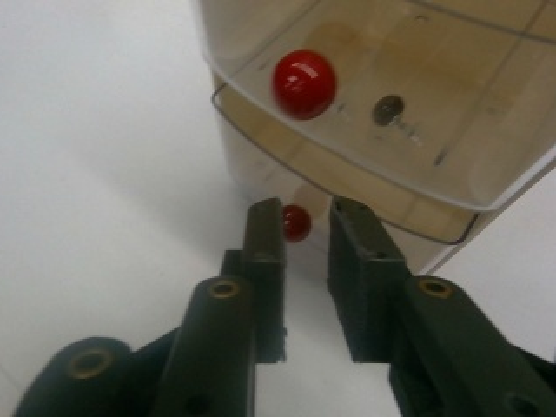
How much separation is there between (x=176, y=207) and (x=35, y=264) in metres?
0.09

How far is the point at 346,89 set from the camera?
0.26 metres

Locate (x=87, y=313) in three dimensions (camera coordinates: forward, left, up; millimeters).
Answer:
(207, 106, -58)

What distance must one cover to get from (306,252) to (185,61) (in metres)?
0.19

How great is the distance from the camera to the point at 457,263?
22.0 centimetres

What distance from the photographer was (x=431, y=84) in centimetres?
25.6

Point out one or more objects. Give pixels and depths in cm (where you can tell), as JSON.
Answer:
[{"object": "big red knob", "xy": [304, 84]}, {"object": "small red knob", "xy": [296, 223], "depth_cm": 16.7}]

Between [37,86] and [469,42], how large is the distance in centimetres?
31.3

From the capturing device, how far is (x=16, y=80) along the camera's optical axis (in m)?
0.29

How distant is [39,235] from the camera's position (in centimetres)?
22.9

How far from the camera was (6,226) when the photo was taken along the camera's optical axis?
23.2 centimetres

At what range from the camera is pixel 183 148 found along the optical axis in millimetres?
259

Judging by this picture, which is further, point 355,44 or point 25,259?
point 355,44

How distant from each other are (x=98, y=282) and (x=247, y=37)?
0.516 ft

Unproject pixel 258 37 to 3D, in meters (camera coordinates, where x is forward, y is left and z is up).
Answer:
(0.158, 0.008, 0.072)

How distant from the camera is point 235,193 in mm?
242

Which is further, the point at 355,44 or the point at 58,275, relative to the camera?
the point at 355,44

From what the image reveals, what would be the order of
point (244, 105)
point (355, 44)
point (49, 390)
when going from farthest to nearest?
point (355, 44) → point (244, 105) → point (49, 390)
